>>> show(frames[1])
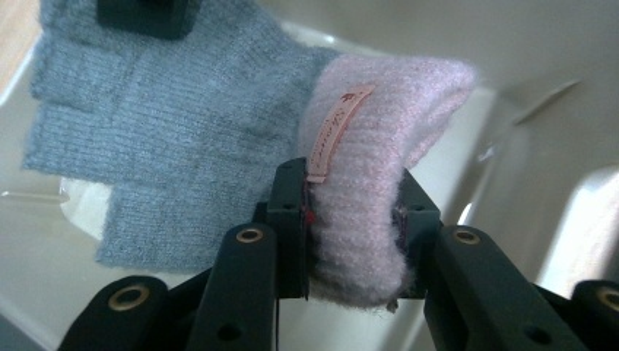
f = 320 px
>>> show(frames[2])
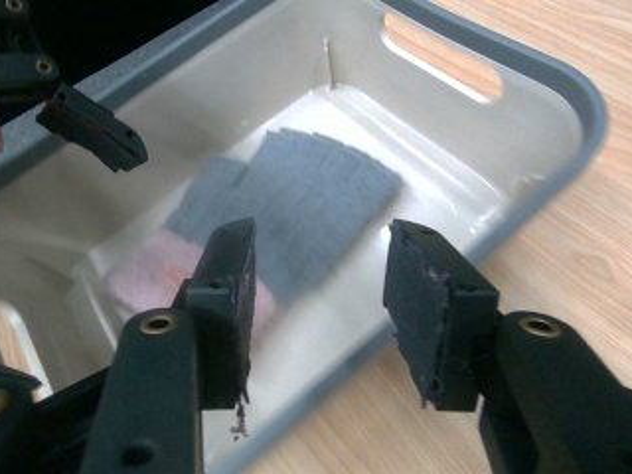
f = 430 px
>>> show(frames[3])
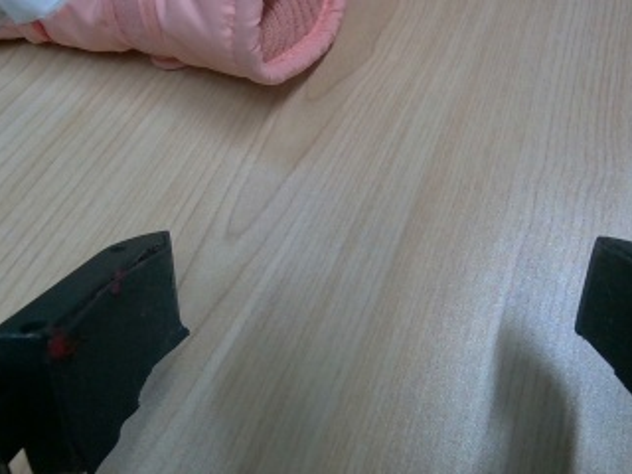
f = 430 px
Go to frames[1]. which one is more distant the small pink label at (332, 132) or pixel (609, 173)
pixel (609, 173)

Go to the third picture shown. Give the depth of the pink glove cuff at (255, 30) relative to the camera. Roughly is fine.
12 centimetres

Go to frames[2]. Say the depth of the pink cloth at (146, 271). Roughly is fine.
24 centimetres

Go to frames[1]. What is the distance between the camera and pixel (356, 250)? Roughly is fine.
9 centimetres

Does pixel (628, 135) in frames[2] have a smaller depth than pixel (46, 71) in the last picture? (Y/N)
N

